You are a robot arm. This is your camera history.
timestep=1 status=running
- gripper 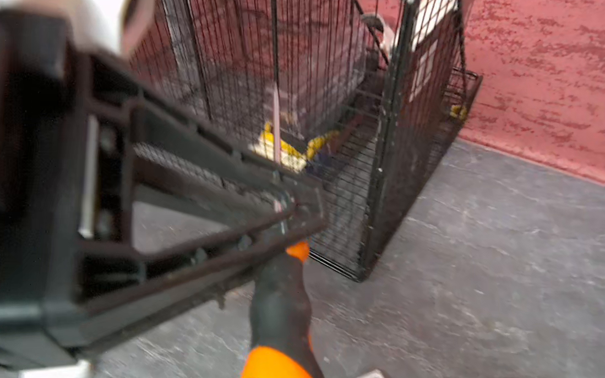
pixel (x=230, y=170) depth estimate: 11.0 centimetres
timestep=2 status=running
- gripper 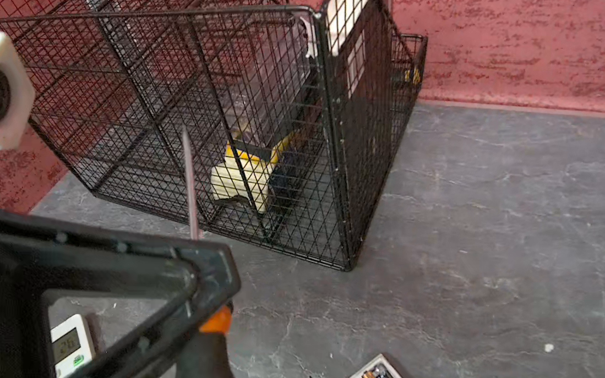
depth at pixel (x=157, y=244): 10.3 centimetres
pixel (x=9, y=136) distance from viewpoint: 13.0 centimetres
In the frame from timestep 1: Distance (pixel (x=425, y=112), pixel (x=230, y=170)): 26.0 centimetres
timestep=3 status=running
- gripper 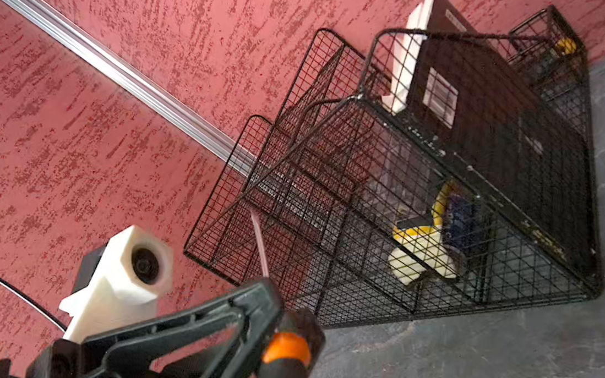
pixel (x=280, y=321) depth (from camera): 11.3 centimetres
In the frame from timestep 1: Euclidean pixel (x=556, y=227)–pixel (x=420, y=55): 28.3 centimetres
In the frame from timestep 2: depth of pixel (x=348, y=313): 35.2 centimetres
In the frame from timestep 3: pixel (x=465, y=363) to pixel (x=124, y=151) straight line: 64.7 centimetres
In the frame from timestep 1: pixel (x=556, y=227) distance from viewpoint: 42.4 centimetres
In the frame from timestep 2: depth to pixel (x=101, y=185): 53.2 centimetres
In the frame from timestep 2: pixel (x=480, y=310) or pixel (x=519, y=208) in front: pixel (x=480, y=310)
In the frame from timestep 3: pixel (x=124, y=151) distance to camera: 70.0 centimetres
